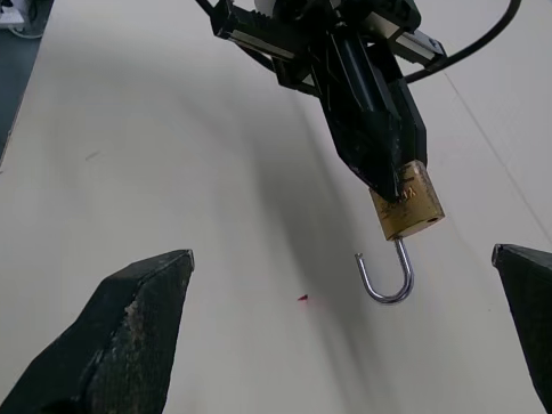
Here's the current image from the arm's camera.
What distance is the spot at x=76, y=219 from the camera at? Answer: 0.265 metres
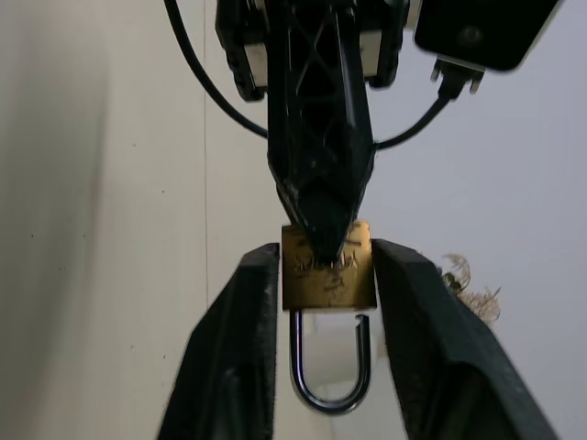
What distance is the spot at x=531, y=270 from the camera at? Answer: 0.594 metres
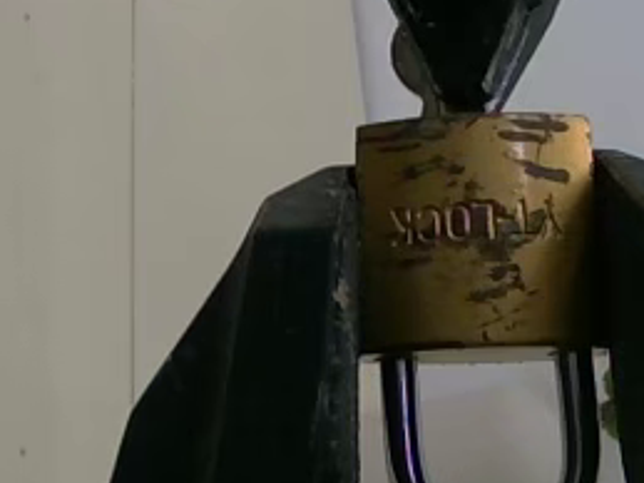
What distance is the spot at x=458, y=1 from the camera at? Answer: 0.102 metres
